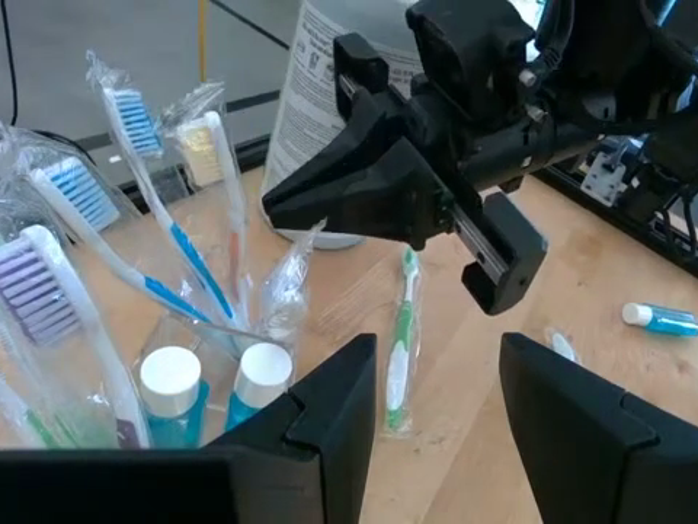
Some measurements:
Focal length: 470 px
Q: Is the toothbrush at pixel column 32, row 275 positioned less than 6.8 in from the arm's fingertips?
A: yes
